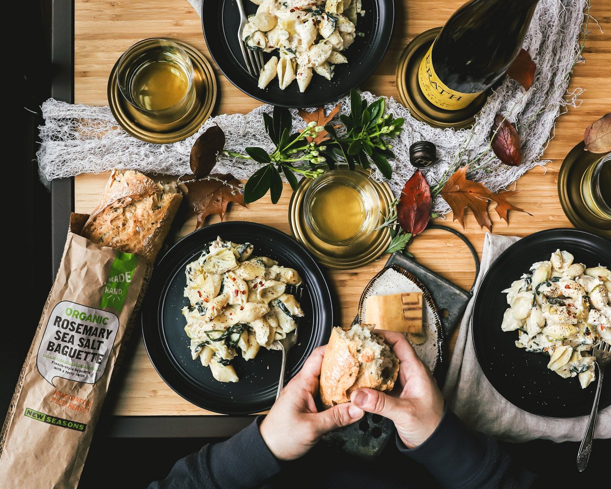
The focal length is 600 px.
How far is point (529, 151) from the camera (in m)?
0.785
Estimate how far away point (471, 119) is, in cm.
78.1
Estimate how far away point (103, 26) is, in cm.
79.3
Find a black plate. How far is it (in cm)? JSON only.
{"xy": [266, 360], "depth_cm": 76.3}
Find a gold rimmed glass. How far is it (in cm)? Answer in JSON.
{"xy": [157, 79], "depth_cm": 77.6}
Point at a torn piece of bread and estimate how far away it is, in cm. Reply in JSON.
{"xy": [133, 214], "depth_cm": 73.4}
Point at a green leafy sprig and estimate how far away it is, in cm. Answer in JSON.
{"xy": [323, 155], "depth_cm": 77.0}
